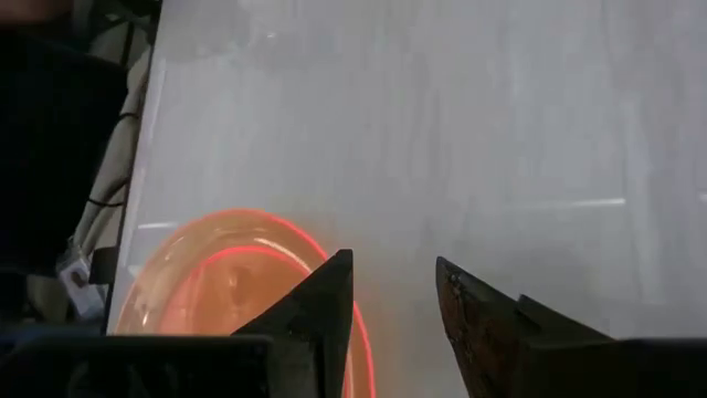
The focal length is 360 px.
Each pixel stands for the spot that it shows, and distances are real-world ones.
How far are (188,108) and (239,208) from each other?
0.311 feet

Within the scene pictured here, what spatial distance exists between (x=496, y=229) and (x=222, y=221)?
15.2 centimetres

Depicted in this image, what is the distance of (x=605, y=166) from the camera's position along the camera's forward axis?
0.133 metres

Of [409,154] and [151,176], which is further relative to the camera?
[151,176]

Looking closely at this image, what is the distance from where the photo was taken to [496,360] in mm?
68

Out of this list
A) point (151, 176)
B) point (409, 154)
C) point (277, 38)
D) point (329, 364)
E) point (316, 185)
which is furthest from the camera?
point (151, 176)

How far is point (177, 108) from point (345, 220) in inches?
6.60

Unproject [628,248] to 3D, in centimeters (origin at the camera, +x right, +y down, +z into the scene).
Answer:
(9.6, 1.7, 12.5)

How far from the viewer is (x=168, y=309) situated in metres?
0.219

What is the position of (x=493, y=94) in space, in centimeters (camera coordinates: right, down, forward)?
(6.1, -4.7, 15.7)

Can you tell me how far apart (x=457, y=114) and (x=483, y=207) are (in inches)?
1.76

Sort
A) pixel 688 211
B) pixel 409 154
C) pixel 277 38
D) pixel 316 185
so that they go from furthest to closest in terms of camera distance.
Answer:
pixel 277 38 > pixel 316 185 > pixel 409 154 > pixel 688 211

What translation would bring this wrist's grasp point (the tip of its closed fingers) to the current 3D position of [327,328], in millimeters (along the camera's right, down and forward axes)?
(-16, 5, -43)

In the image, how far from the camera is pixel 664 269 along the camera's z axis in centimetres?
11.9

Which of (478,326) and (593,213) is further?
(593,213)

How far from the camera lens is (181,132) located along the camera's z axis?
252mm

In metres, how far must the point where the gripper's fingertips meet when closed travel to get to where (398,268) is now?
0.056

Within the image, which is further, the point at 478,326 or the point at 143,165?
the point at 143,165

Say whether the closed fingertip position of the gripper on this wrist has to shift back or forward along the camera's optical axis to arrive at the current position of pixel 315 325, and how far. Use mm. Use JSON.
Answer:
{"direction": "back", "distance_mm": 47}

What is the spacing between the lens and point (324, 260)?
179 millimetres

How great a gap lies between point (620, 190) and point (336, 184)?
0.121 metres

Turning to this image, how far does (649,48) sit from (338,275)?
0.145 metres

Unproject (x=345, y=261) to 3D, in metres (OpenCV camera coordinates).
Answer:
(-0.003, 0.016, 0.096)

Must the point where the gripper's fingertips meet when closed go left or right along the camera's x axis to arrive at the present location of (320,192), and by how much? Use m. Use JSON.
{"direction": "left", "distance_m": 0.029}

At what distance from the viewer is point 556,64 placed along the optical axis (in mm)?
147

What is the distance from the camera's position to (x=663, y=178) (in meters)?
0.124

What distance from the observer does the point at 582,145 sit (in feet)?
0.451
